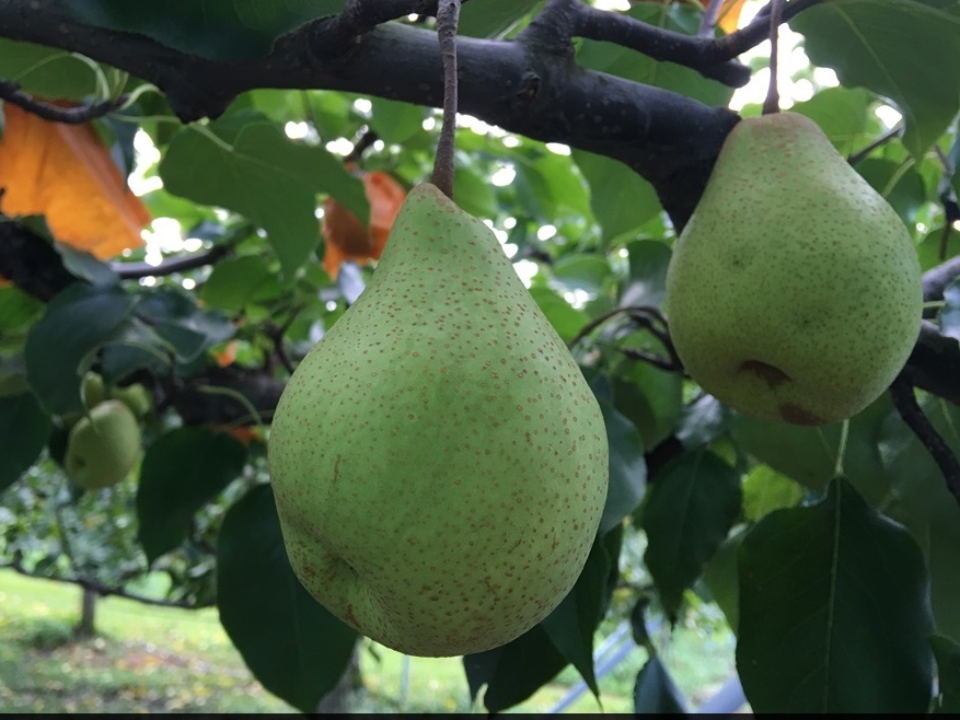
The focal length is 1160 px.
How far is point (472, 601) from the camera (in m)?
0.28
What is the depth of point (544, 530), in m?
0.28
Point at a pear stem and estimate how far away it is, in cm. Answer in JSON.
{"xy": [449, 78], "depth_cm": 28.8}
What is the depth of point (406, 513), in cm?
27.5
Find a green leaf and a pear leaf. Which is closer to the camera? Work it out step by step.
Green leaf: at (275, 607), depth ≈ 47.3 cm
Pear leaf: at (834, 612), depth ≈ 42.1 cm
Depths: 42.1 < 47.3
Answer: pear leaf
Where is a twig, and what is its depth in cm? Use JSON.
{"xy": [631, 36], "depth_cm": 38.8}
